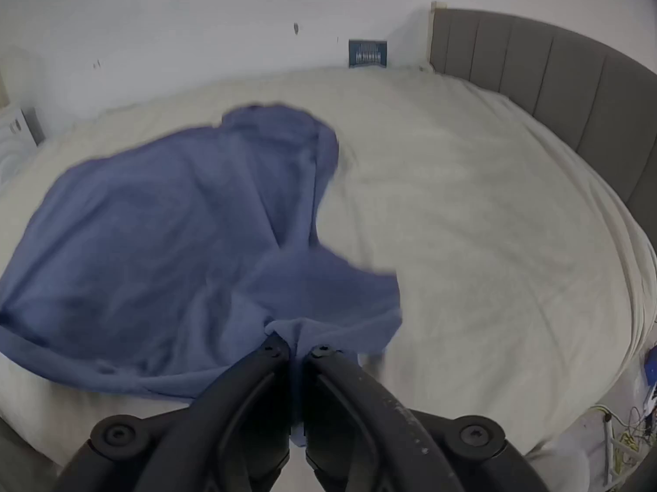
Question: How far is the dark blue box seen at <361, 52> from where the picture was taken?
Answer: It's about 90.4 cm away.

